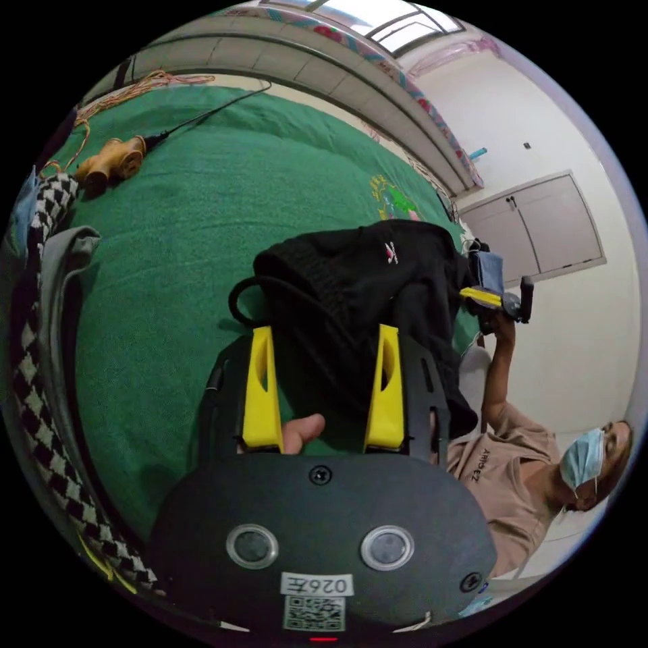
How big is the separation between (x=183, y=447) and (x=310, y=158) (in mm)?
515

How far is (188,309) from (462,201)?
345.1 centimetres

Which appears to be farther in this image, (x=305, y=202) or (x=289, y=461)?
(x=305, y=202)

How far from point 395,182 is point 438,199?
0.517 m

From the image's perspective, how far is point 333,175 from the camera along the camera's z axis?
0.326 m

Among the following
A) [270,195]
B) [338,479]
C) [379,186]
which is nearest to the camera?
[338,479]

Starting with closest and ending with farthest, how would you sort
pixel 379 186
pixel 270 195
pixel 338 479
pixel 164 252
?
pixel 338 479, pixel 164 252, pixel 270 195, pixel 379 186

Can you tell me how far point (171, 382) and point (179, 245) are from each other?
14.8 centimetres

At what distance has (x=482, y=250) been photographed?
0.821 metres

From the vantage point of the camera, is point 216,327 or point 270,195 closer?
point 216,327

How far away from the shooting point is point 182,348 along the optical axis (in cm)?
15.7

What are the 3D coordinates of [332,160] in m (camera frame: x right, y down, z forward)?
(0.013, -0.394, 0.343)

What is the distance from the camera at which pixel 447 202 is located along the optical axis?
0.884 m

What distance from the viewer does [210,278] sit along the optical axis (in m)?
0.182

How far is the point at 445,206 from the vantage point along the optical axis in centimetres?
82.9

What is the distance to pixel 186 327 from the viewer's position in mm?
162

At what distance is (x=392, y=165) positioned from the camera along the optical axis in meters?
0.513

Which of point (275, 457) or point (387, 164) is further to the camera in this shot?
point (387, 164)

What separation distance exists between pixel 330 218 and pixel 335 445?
13.93 inches

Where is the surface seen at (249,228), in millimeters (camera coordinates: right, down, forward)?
(-100, -129, 213)

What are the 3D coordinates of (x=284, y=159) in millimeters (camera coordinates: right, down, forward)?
(-78, -312, 262)

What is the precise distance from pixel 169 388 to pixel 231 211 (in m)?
0.219

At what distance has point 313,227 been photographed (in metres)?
0.270
